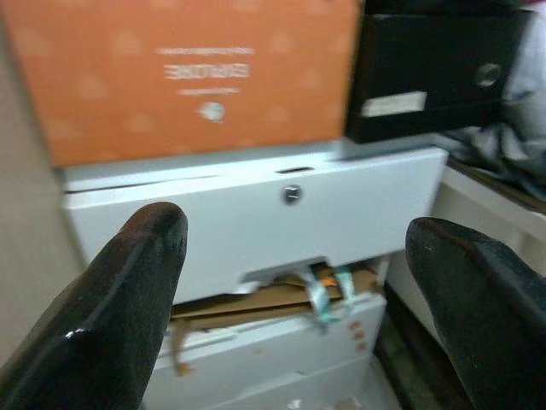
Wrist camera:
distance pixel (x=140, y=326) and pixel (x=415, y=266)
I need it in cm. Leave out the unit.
7.2

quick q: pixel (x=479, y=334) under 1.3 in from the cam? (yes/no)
No.

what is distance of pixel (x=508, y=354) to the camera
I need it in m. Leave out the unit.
0.062

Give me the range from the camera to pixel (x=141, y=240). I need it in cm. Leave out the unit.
7.3

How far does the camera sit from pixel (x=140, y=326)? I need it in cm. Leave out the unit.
6.8

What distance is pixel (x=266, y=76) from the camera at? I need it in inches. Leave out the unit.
12.8

